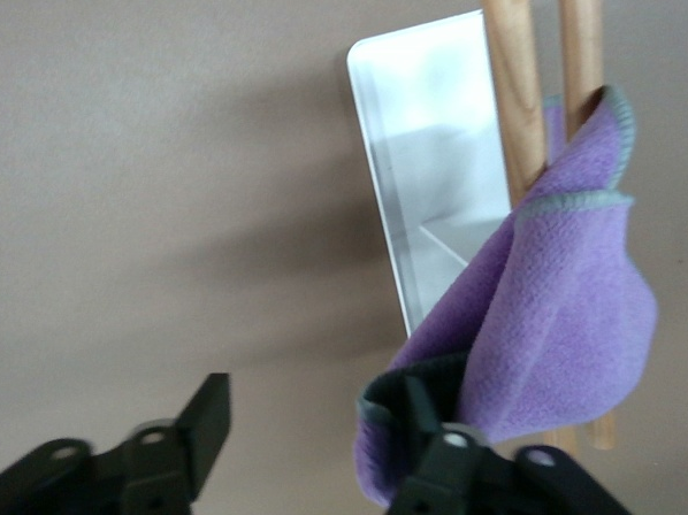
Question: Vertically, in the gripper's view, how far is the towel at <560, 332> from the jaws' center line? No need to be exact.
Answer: up 31 millimeters

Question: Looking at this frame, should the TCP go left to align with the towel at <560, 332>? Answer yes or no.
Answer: no

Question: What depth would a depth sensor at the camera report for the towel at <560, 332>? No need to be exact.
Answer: 158 millimeters

